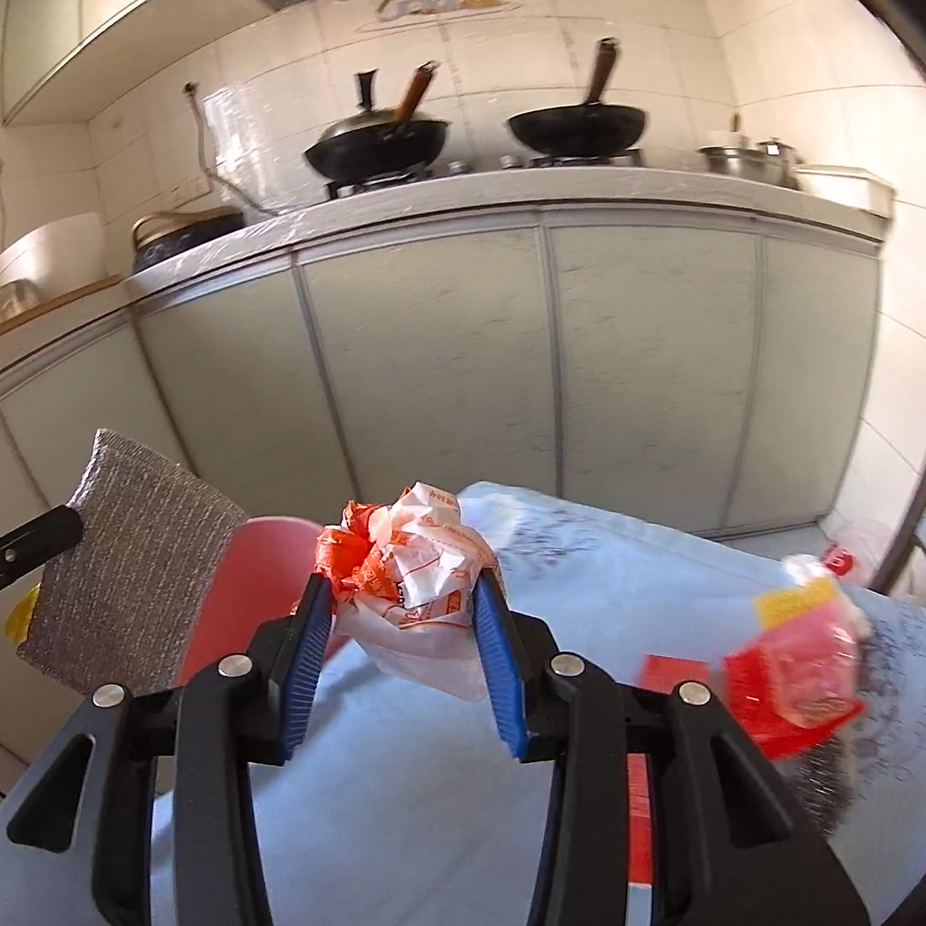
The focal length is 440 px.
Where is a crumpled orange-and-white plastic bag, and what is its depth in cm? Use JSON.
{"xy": [414, 563], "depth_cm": 11.8}
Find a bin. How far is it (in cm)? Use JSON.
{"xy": [257, 570], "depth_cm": 45.6}
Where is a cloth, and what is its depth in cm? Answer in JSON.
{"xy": [129, 570], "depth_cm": 17.5}
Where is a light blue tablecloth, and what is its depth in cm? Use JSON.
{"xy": [578, 592], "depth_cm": 29.2}
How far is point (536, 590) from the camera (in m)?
0.301
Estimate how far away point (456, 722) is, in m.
0.233
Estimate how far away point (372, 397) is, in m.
0.764
